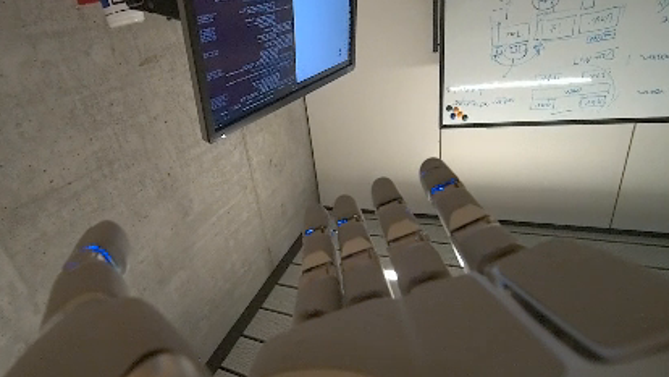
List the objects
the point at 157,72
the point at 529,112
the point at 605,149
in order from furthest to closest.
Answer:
the point at 605,149 → the point at 529,112 → the point at 157,72

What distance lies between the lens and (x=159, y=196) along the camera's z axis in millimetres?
1362

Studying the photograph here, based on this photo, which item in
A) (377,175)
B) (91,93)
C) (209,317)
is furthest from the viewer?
(377,175)

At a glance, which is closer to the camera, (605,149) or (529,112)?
(529,112)

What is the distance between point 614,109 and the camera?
5.833 feet

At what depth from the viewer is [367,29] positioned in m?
2.22

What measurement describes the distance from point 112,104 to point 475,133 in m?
1.93

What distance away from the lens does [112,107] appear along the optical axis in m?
1.16

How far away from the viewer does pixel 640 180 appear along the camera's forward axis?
2086 mm

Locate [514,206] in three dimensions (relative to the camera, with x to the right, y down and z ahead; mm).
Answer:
(1067, 107, 2360)

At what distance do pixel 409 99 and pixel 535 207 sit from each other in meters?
0.95

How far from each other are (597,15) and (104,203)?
2023 mm

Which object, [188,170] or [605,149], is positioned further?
[605,149]

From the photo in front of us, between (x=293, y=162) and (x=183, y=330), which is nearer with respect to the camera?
(x=183, y=330)

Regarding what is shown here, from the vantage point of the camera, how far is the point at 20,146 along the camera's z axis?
35.34 inches

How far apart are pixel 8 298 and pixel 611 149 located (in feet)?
8.66

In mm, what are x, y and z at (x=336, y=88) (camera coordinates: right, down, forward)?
(-1, -607, 2443)

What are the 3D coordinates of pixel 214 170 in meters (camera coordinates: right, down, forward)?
(-0.591, -0.079, 1.683)

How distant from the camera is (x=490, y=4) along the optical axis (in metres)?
1.76

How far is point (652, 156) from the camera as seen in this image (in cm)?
202.8

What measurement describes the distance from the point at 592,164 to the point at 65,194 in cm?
245.5

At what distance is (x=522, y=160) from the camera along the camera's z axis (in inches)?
88.16

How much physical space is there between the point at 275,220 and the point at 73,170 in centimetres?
134.9
